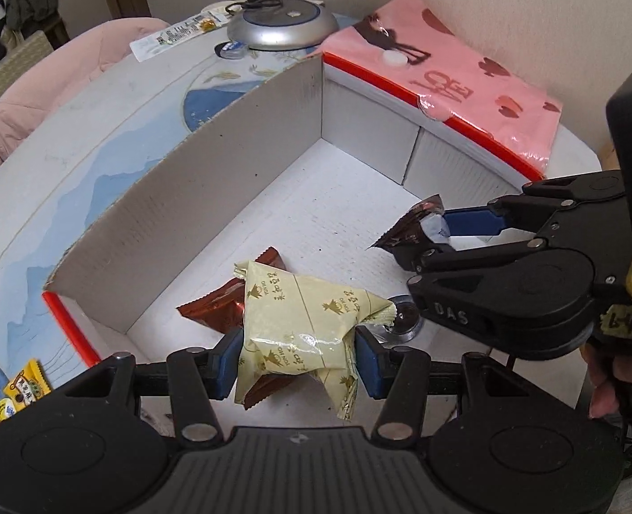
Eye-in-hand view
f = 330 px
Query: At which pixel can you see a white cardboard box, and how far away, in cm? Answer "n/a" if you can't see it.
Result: (222, 189), 25.6 centimetres
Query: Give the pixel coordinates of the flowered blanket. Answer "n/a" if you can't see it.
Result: n/a
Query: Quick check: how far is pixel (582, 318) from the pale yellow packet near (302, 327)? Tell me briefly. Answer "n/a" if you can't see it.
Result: About 10.3 centimetres apart.
